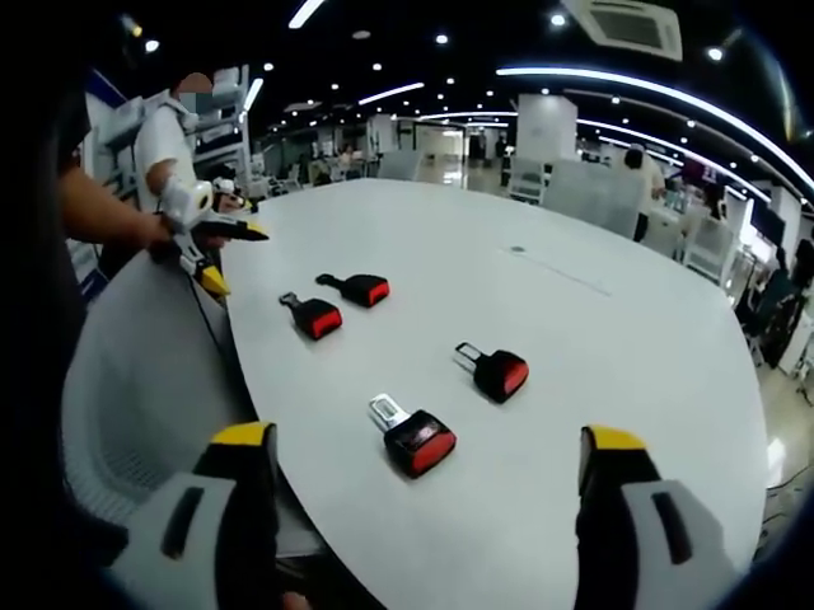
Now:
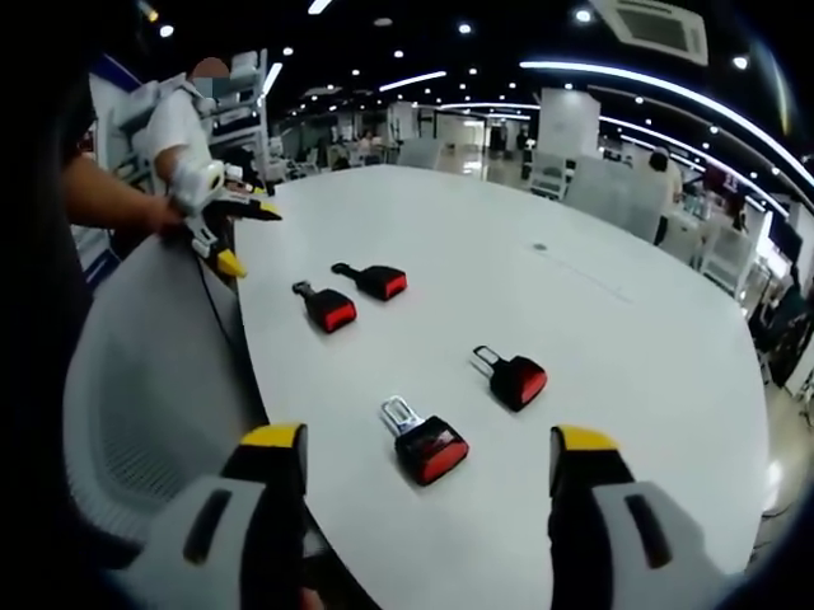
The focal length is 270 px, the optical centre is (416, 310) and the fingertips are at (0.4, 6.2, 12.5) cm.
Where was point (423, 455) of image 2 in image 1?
[411, 448]
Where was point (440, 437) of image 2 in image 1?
[428, 430]
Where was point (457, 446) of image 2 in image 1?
[444, 438]
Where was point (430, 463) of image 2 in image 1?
[419, 455]
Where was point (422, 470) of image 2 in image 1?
[412, 463]
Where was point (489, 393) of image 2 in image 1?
[472, 387]
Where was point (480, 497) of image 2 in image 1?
[470, 487]
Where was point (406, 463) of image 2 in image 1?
[396, 457]
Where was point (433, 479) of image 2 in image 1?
[423, 471]
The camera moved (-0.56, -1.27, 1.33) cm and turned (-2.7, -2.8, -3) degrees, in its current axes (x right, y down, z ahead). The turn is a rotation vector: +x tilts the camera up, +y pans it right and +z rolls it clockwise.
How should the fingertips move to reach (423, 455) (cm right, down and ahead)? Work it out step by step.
Same point in image 1: (411, 448)
Lens distortion: too large to triangulate
Depth by eye ≈ 18.9 cm
Right of the camera ≈ 0.6 cm
Down from the camera ≈ 11.4 cm
From the fingertips = (right, down, depth) - fingertips = (0.6, 11.4, 18.9) - (0.4, 6.2, 12.5) = (0.2, 5.2, 6.4) cm
Would closing now pinch that exact spot? no
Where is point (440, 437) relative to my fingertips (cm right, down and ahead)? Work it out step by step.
Same point in image 1: (428, 430)
Lens distortion: too large to triangulate
Depth by eye ≈ 20.2 cm
Right of the camera ≈ 2.0 cm
Down from the camera ≈ 10.4 cm
From the fingertips = (right, down, depth) - fingertips = (2.0, 10.4, 20.2) - (0.4, 6.2, 12.5) = (1.6, 4.2, 7.7) cm
Would closing now pinch that exact spot? no
